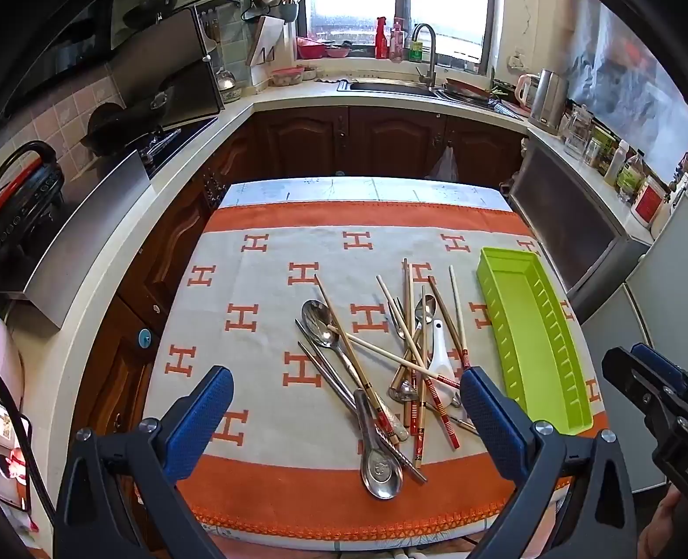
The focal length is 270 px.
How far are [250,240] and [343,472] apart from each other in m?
0.388

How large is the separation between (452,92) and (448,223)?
91.3 cm

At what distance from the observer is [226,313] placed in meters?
0.360

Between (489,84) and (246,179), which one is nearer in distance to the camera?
(246,179)

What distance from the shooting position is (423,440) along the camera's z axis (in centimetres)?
24.6

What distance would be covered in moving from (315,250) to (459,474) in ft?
1.252

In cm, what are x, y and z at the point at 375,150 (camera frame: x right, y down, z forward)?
(12.4, -50.6, 96.1)

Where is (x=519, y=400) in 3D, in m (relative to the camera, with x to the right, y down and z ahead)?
(0.208, 0.140, 0.245)

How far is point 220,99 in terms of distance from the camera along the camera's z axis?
0.726 meters

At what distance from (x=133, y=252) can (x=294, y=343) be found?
322 mm

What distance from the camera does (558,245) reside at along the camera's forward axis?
69.8cm

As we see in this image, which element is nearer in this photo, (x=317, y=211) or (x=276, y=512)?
(x=276, y=512)

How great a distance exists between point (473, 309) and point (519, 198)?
87.5cm

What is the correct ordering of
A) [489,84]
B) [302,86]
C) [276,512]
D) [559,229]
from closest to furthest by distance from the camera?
[276,512] → [559,229] → [302,86] → [489,84]

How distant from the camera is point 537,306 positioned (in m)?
0.361

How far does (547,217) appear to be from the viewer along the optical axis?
2.473ft

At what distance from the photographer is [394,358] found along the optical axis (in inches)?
11.84

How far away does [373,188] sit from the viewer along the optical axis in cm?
56.3

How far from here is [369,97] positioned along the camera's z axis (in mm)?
796

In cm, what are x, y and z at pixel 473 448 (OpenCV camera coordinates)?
(15.1, 19.3, 24.0)

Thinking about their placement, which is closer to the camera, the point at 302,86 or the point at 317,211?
the point at 317,211

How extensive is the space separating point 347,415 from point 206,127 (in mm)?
834

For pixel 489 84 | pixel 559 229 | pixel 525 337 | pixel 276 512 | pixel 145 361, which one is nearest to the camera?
pixel 276 512
